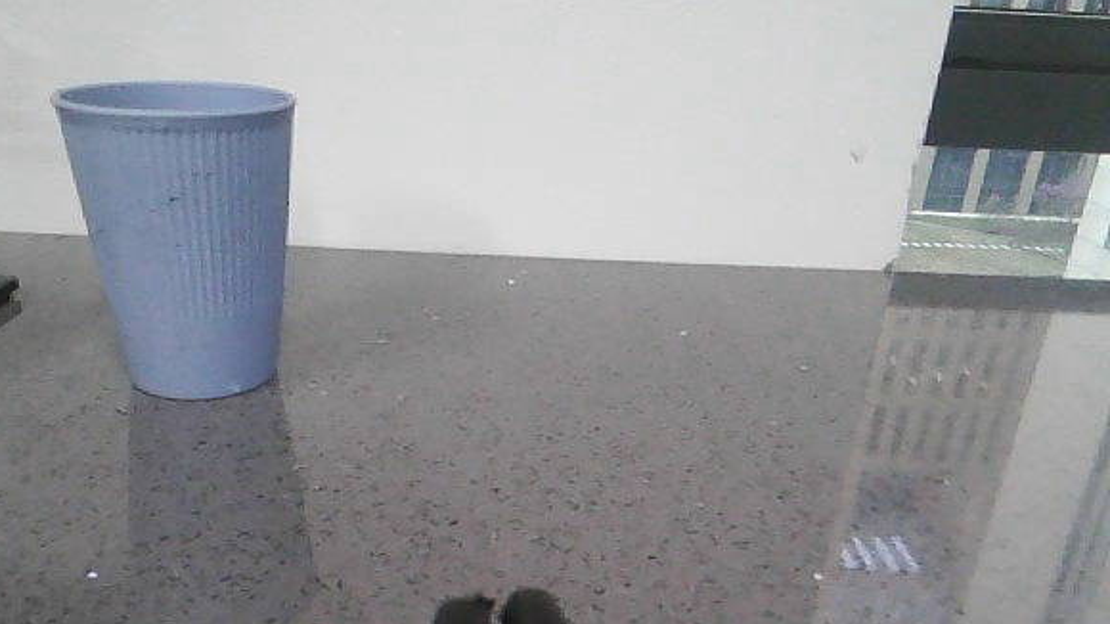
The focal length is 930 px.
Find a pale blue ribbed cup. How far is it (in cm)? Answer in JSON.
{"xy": [180, 161], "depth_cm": 31.0}
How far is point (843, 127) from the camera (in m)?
0.535
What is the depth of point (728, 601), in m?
0.261
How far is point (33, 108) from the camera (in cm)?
53.3
